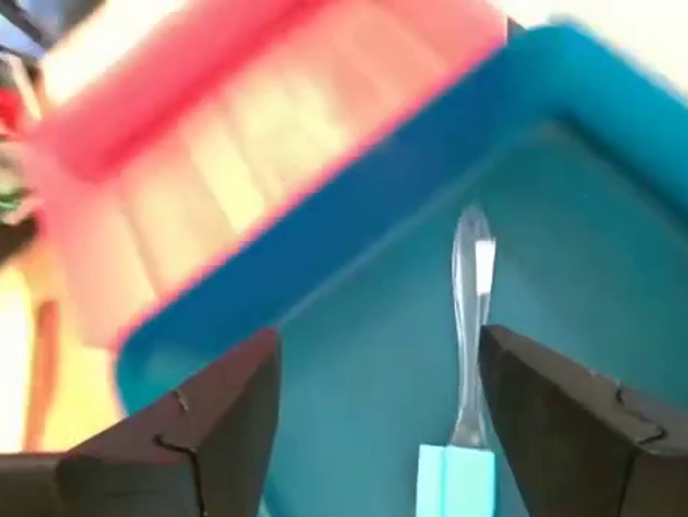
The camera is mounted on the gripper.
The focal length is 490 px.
What advance is still needed to bring the fingertips level with the blue spatula at <456, 486>?
1) 42 mm 2) 67 mm 3) 17 mm 4) 27 mm
-> 2
If the gripper were to line up with the blue spatula at <456, 486>, would it shift left or right?
1) right 2) left
-> 1
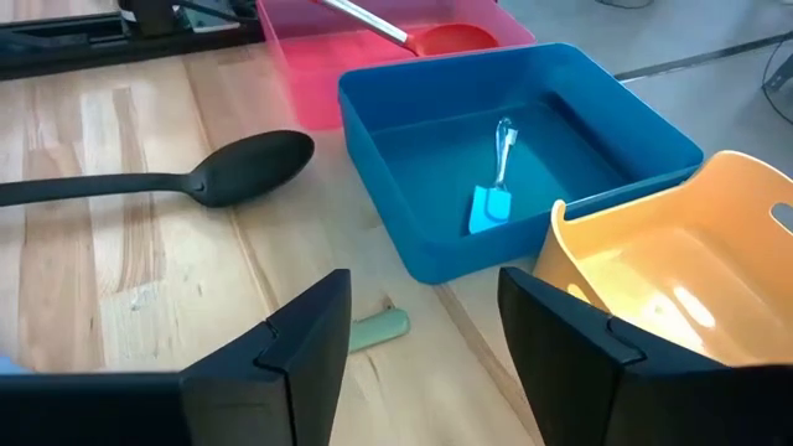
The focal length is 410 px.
What advance is still needed to bring the fingertips level with the red spoon at <452, 36>?
1) 135 mm 2) 731 mm 3) 237 mm 4) 416 mm
-> 4
If the gripper were to line up with the red spoon at <452, 36>, would it shift left or right?
1) left 2) right
-> 2
